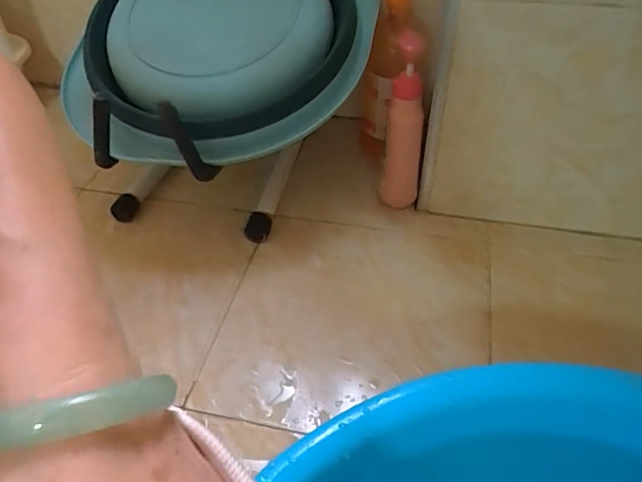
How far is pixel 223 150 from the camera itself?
0.556 meters

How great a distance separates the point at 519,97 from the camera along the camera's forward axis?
563 mm

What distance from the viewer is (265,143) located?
55.4 centimetres

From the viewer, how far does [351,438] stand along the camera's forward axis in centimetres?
29.9

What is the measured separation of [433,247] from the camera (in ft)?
2.132

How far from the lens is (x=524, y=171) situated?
2.041 feet

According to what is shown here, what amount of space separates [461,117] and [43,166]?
19.35 inches

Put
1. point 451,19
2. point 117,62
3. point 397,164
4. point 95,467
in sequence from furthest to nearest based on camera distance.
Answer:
point 397,164, point 117,62, point 451,19, point 95,467

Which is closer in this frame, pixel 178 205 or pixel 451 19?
pixel 451 19

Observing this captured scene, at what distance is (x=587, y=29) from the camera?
509mm

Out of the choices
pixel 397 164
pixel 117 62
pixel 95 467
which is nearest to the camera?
pixel 95 467

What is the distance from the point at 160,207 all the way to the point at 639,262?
645 mm

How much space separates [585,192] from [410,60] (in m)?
0.275

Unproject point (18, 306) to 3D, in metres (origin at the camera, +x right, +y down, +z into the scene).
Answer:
(-0.103, 0.022, 0.170)

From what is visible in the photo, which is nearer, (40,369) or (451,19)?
(40,369)

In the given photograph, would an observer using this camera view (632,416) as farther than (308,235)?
No

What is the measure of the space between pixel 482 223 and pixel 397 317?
20.5 cm

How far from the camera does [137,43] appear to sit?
0.590m

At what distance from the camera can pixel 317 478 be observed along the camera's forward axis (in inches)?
11.40

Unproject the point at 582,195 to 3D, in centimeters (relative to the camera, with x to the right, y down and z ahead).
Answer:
(33.0, -5.8, 63.0)

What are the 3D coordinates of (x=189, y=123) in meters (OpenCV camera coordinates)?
(-0.144, -0.129, 0.544)

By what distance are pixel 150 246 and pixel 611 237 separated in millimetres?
608

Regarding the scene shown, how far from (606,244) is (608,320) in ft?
0.401
